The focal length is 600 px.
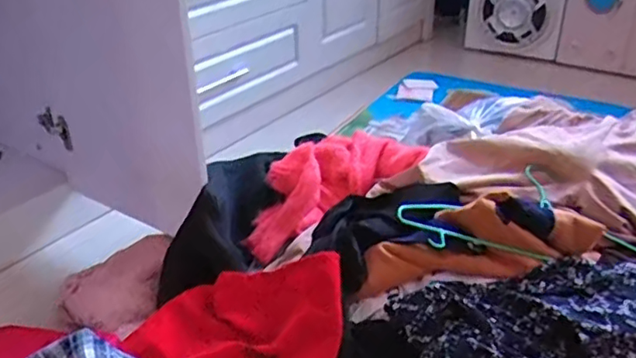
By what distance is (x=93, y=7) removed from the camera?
0.85 metres

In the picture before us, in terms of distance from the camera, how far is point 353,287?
0.80m

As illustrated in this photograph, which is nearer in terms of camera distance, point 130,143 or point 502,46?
point 130,143

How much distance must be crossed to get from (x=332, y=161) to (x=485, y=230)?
339mm

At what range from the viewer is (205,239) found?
836 millimetres

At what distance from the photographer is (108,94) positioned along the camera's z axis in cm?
93.0

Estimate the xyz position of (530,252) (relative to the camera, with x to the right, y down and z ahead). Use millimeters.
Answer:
(273, 94, 766)

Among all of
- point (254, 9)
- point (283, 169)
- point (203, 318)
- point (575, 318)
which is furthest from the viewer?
point (254, 9)

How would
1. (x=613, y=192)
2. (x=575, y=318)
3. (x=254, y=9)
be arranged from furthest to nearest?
(x=254, y=9)
(x=613, y=192)
(x=575, y=318)

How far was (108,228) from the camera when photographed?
1058 mm

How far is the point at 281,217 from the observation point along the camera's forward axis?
0.98m

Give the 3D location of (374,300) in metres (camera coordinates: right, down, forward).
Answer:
(0.075, 0.162, 0.800)

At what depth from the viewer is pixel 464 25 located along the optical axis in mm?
2273

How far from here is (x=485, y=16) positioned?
7.195 feet

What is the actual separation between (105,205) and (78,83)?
229 mm

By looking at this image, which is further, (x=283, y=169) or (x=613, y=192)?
(x=283, y=169)

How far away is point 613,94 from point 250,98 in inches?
45.90

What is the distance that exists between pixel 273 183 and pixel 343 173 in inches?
4.82

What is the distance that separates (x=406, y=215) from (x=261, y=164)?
1.309 feet

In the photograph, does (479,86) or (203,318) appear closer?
(203,318)

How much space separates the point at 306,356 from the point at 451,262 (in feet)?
0.73

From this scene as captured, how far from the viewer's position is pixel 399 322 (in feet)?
2.34

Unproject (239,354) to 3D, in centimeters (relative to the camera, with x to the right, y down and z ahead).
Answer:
(-9.8, 21.9, 74.7)
